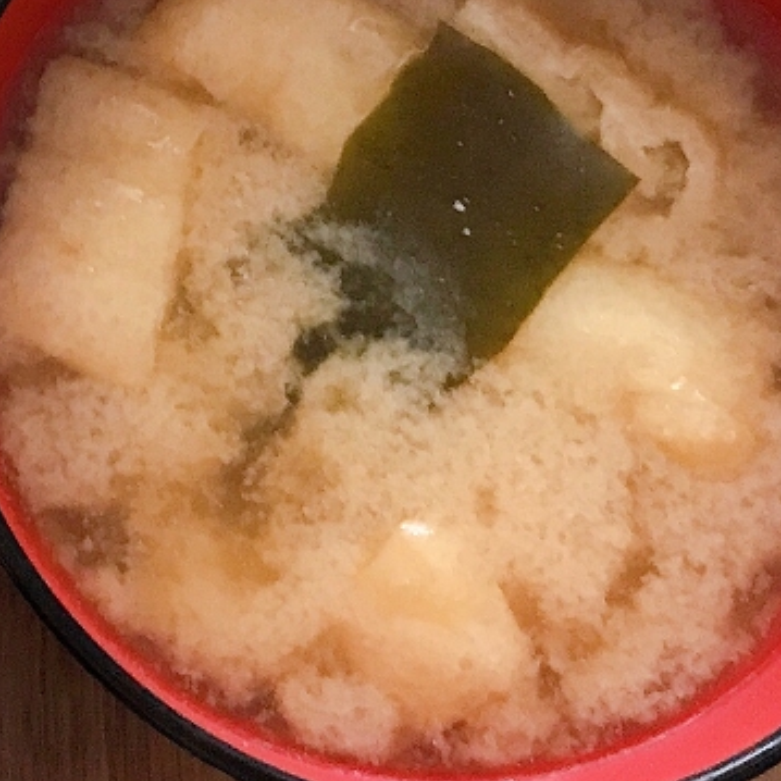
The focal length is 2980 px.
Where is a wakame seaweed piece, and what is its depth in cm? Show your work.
Pixel: (462, 199)
Edge pixels: (323, 351), (529, 81)
Span in the image = √((529 - 323)² + (351 - 81)²) = 340 px
Actual span ≈ 3.8 cm
Depth = focal length · actual span / span in the image = 2980 · 3.8 / 340 = 33.3 cm
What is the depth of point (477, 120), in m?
0.338
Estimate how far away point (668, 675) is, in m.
0.330
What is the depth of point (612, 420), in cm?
33.4
